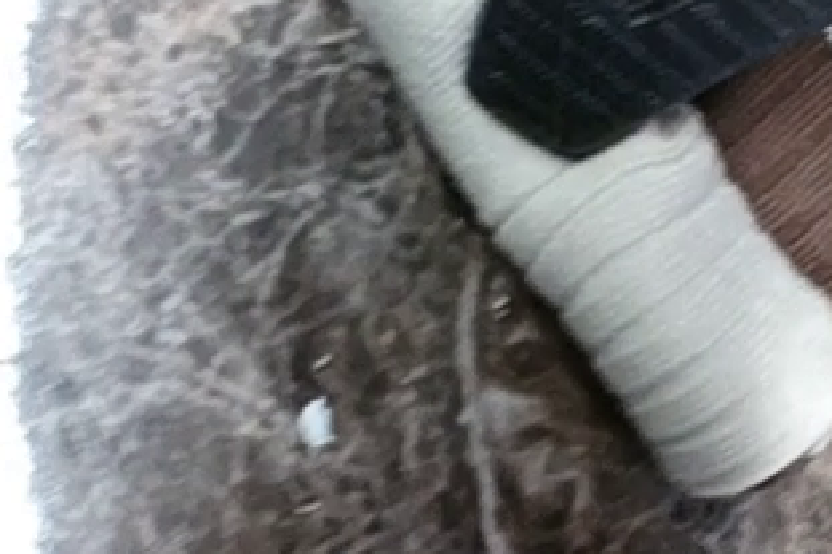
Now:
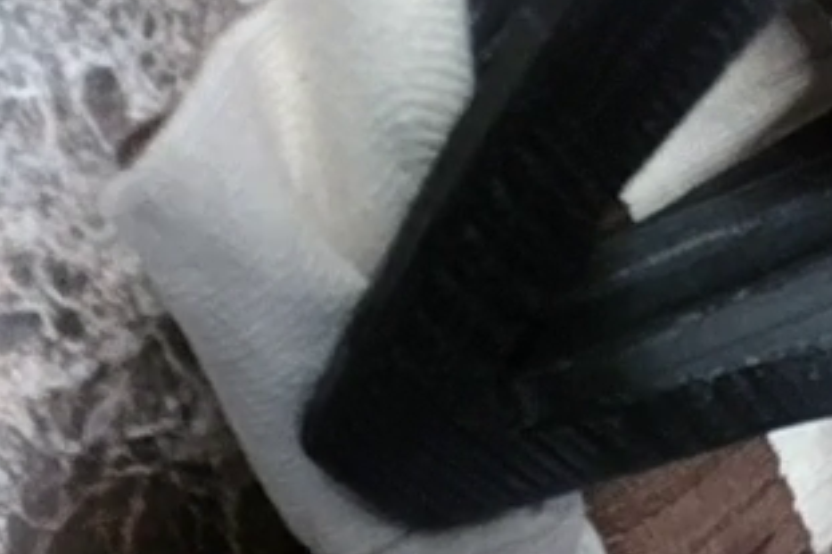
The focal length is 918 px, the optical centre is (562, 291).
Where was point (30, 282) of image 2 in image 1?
out of view
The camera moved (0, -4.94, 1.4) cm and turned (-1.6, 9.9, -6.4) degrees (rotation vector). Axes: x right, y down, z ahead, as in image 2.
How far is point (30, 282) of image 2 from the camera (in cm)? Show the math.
Match in image 1: out of view, so can't triangulate
Depth ≈ 7.6 cm
